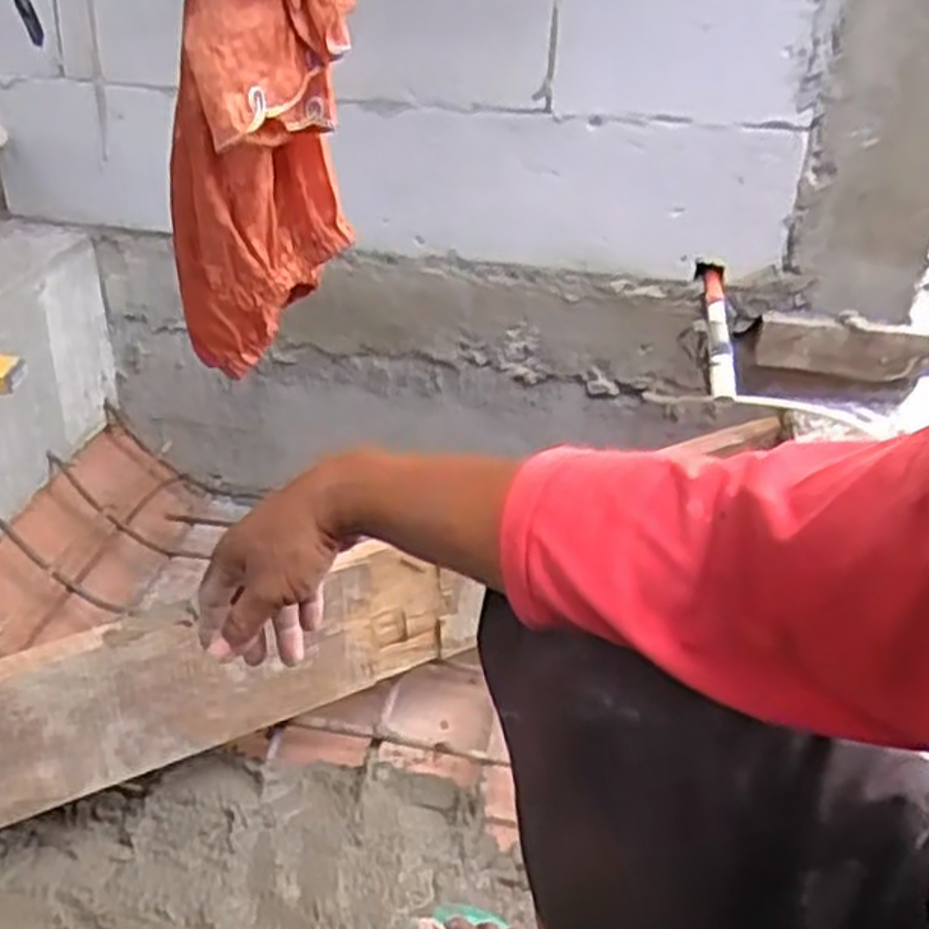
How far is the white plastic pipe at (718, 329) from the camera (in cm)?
125.0
